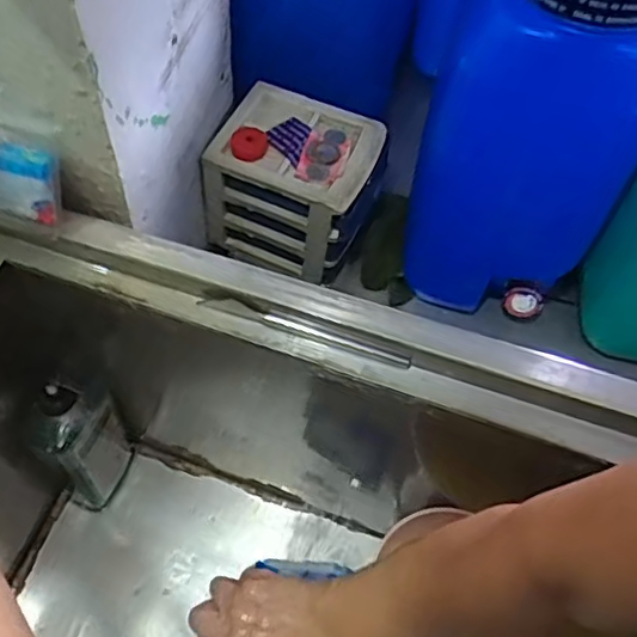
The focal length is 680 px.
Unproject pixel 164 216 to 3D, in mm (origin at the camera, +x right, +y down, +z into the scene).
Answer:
(-148, -98, 634)

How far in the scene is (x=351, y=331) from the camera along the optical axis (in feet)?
1.653

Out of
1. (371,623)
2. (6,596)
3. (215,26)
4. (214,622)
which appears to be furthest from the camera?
(215,26)

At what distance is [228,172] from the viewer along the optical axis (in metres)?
0.685

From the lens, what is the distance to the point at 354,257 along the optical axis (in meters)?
0.813

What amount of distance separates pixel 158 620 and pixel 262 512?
0.160 meters

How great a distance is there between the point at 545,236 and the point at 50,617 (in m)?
0.652

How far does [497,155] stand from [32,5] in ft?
1.263

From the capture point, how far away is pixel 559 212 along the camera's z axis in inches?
24.26

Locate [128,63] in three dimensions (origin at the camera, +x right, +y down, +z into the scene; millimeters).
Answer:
(-138, -186, 469)

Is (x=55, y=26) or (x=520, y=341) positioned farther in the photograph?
(x=520, y=341)

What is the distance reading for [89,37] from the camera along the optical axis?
1.336 feet

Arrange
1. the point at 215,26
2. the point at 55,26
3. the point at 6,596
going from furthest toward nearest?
the point at 215,26 → the point at 55,26 → the point at 6,596

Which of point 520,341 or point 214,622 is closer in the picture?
point 214,622

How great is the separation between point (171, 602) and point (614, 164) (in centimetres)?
63.2

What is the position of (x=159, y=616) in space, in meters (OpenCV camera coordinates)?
(-0.175, 0.322, 0.766)

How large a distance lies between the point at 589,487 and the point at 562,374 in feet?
0.387

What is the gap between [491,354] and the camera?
0.495 metres

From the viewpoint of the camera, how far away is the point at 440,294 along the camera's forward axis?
0.771m

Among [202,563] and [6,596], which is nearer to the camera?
[6,596]

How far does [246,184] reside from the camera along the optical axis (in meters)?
0.692

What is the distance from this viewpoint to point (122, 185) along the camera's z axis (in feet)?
1.716

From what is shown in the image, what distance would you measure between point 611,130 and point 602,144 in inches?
0.79
